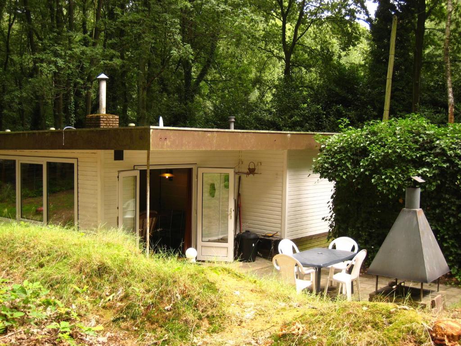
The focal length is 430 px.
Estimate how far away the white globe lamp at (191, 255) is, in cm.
575.2
